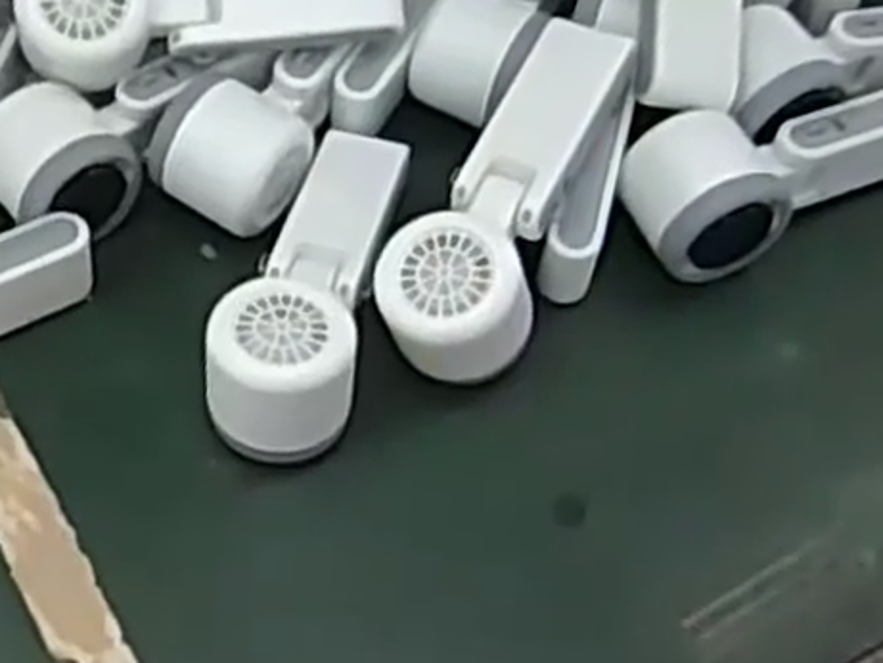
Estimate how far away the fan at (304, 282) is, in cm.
57.2
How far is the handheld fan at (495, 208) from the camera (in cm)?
57.6
